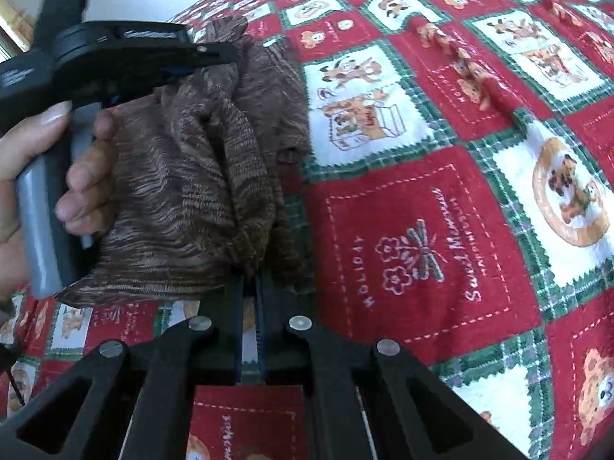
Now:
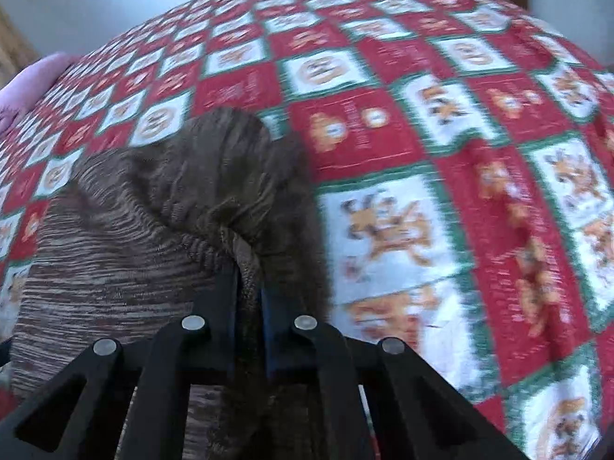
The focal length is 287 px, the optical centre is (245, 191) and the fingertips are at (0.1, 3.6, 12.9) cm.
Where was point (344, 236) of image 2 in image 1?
[320, 80]
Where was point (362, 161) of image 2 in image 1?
[334, 47]
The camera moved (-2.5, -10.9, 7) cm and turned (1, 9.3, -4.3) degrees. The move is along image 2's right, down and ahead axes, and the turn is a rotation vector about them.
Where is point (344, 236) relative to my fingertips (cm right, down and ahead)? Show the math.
Match in image 1: (320, 80)
Lens distortion: too large to triangulate
Depth by eye ≈ 15.6 cm
Right of the camera ≈ 5.7 cm
Down from the camera ≈ 2.6 cm
From the fingertips = (right, down, depth) - fingertips = (5.7, 2.6, 15.6) - (0.1, 3.6, 12.9) = (5.6, -1.0, 2.7) cm
Between the fingers? no
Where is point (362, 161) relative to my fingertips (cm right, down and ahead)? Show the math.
Match in image 1: (334, 47)
Lens distortion: too large to triangulate
Depth by eye ≈ 18.6 cm
Right of the camera ≈ 8.1 cm
Down from the camera ≈ -2.1 cm
From the fingertips = (right, down, depth) - fingertips = (8.1, -2.1, 18.6) - (0.1, 3.6, 12.9) = (8.0, -5.7, 5.7) cm
Between the fingers? no
